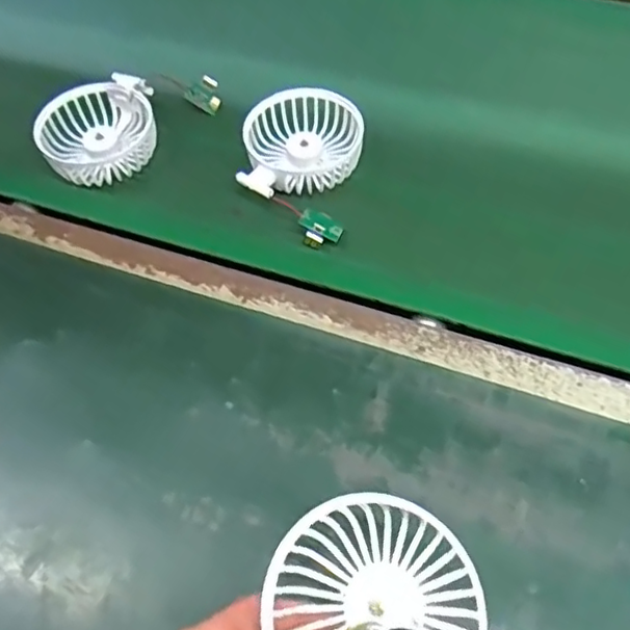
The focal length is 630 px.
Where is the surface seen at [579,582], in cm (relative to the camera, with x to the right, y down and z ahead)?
(13.4, 13.5, 31.8)

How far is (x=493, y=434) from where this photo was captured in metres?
0.362

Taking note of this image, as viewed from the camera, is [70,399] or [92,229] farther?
[92,229]

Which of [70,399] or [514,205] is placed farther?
[514,205]

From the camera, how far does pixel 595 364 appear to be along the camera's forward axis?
1.265ft

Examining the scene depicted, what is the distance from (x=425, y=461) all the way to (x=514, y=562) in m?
0.068

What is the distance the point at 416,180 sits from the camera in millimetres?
487

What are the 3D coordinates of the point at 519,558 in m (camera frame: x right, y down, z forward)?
(0.106, 0.126, 0.326)

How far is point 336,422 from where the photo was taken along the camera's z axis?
37.0 centimetres

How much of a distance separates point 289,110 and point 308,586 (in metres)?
0.357

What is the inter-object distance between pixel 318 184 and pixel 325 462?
211 mm

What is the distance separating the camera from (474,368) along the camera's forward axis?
0.386m

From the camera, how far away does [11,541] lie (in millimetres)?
348

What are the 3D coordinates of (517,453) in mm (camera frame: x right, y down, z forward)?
(114, 78, 355)

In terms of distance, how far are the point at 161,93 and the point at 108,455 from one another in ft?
0.999

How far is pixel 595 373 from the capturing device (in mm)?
383

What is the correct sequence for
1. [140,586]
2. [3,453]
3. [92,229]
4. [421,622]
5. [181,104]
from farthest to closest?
[181,104]
[92,229]
[3,453]
[140,586]
[421,622]

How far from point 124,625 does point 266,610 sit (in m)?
0.099

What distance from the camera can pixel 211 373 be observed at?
1.276 ft

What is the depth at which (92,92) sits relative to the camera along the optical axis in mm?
510

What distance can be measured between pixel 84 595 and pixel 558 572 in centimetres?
24.6

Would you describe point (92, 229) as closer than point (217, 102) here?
Yes

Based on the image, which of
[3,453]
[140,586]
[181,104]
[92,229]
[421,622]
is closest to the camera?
[421,622]
